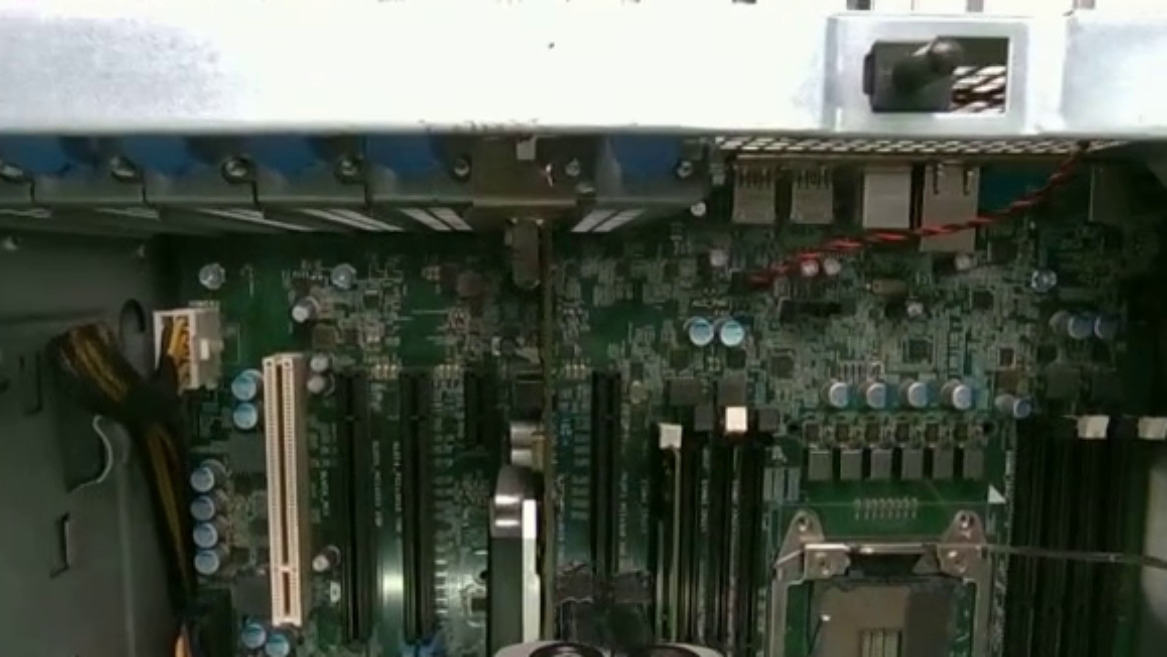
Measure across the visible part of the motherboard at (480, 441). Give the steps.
Real size ≈ 27.4 cm
Endpoints: (190, 442), (1017, 440)
Apparent size = √((1017 - 190)² + (442 - 440)²) = 827 px
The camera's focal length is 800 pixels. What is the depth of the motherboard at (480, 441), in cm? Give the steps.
Distance from the camera = focal length × real size / apparent size = 800 × 27.4 / 827 = 26.5 cm
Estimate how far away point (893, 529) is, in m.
0.27
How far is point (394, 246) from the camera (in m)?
0.25
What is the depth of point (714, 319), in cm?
25.7
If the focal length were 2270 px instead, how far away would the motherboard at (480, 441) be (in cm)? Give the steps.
Distance from the camera = focal length × real size / apparent size = 2270 × 27.4 / 827 = 75.2 cm
